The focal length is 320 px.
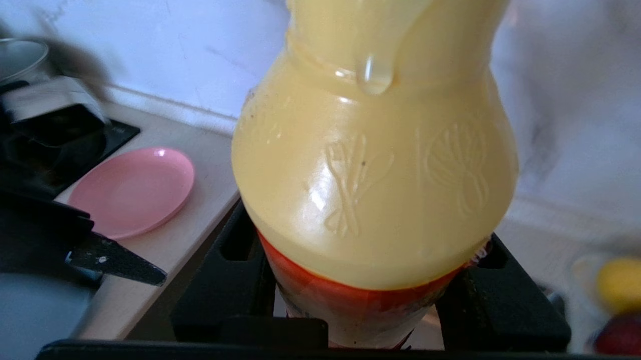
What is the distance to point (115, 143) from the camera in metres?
0.65

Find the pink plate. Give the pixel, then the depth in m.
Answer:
(132, 189), 0.561 m

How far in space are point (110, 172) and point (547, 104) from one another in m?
0.67

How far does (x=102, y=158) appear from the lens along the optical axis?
625 millimetres

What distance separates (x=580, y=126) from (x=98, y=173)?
719 mm

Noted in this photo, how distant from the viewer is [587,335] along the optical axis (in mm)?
367

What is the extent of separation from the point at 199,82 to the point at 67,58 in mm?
395

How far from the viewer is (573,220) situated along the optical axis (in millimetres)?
432

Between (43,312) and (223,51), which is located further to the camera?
(223,51)

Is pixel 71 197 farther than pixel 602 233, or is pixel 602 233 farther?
pixel 71 197

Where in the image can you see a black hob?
[45, 144]

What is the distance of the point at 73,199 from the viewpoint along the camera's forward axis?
0.53m

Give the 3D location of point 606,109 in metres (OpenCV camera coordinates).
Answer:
(0.300, -0.074, 0.332)

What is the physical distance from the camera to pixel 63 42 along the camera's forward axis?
0.70 m

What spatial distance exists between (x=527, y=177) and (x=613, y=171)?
0.09 meters

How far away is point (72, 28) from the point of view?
0.66m

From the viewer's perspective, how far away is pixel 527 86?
35.1cm

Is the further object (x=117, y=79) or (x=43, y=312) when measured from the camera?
(x=117, y=79)

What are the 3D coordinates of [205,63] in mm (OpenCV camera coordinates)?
(-195, -201, 553)
